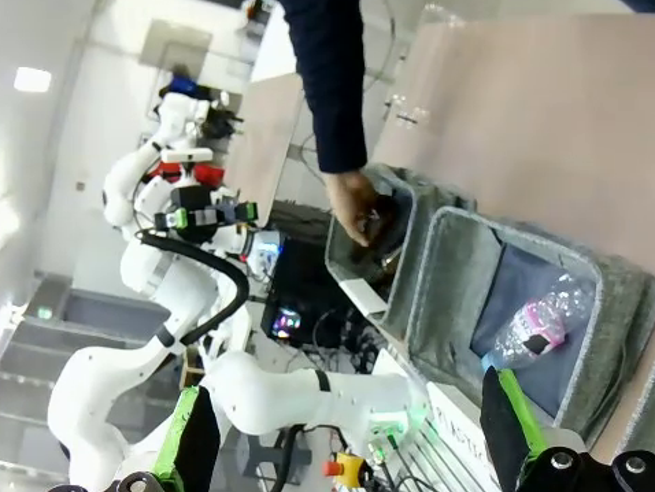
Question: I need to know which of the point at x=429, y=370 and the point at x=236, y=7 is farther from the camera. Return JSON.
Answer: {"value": "point at x=236, y=7"}

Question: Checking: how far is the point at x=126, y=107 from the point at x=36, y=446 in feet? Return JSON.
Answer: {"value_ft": 11.5}

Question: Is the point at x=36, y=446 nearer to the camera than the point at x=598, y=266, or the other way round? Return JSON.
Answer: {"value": "point at x=598, y=266"}

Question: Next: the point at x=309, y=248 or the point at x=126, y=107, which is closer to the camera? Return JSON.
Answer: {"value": "point at x=309, y=248"}

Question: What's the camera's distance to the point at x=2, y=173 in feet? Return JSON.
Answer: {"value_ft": 10.0}

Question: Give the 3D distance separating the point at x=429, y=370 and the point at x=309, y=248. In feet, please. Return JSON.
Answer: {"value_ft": 4.2}

